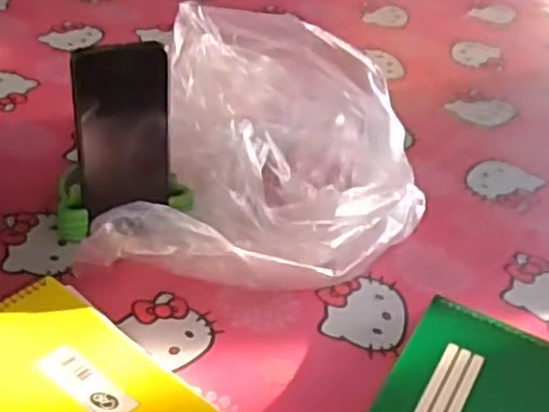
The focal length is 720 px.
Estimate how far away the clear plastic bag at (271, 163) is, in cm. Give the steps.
Opposite edges: (92, 222), (418, 222)
Physical size ≈ 28.7 cm
Apparent size = 418 - 92 = 326 px
Distance from the camera = focal length * physical size / apparent size = 720 * 28.7 / 326 = 63.4 cm
